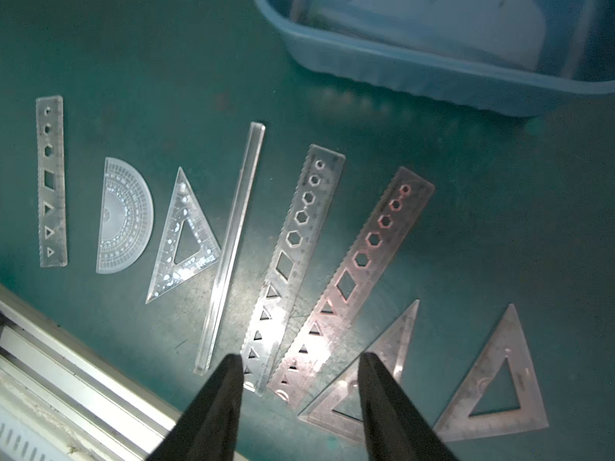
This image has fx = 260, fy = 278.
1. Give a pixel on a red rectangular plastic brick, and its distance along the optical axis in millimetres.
Not visible
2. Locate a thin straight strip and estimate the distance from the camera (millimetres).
(x=232, y=247), 234 mm
